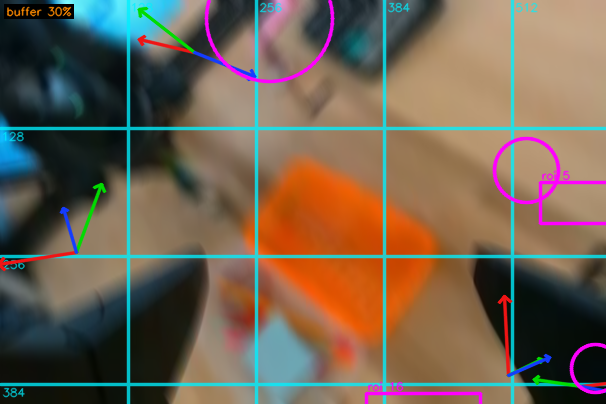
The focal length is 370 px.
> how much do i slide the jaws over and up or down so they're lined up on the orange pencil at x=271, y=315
left: 5.9 cm / down: 22.3 cm
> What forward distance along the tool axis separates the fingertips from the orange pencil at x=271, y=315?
approx. 26.5 cm
